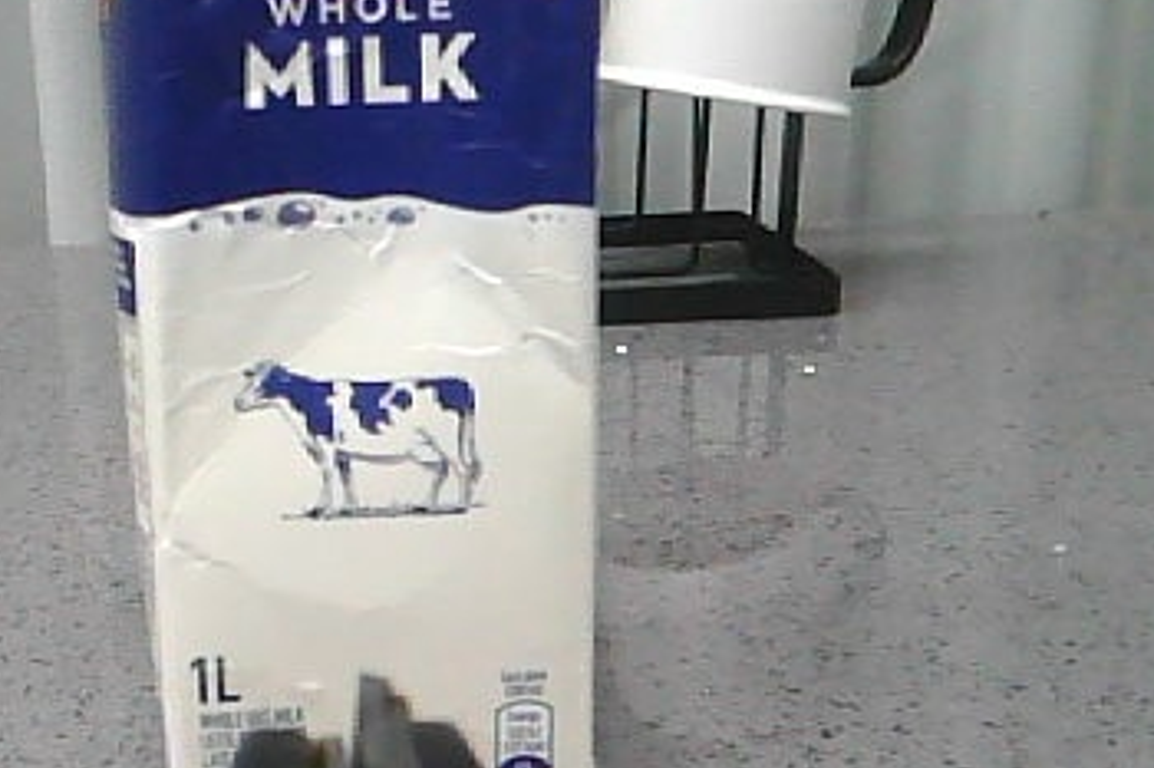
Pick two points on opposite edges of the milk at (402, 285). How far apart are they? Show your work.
Real span ≈ 7.4 cm
Endpoints: (123, 285), (595, 285)
Span in pixels = 595 - 123 = 472 px
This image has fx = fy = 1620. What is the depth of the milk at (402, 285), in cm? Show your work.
Distance = focal length · real span / span in pixels = 1620 · 7.4 / 472 = 25.4 cm
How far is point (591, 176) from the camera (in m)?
0.252
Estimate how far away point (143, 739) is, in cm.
33.1
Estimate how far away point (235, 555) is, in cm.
26.2
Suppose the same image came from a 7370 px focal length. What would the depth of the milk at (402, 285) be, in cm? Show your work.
Distance = focal length · real span / span in pixels = 7370 · 7.4 / 472 = 115.5 cm
